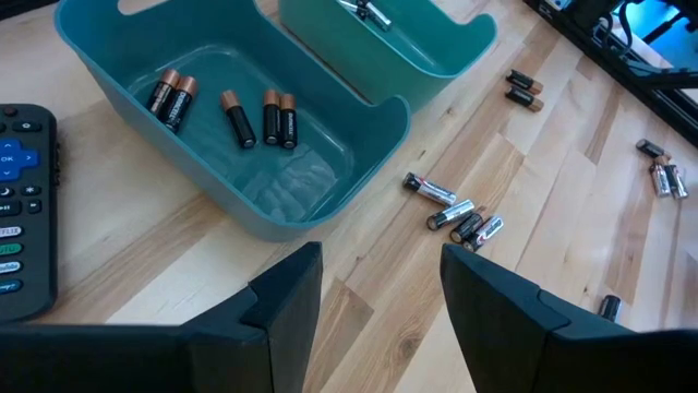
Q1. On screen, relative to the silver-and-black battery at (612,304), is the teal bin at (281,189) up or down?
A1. up

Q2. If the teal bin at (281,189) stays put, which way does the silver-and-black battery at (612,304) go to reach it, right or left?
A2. left

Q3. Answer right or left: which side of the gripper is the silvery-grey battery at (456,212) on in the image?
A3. right

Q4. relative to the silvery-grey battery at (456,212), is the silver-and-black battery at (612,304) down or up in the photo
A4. down

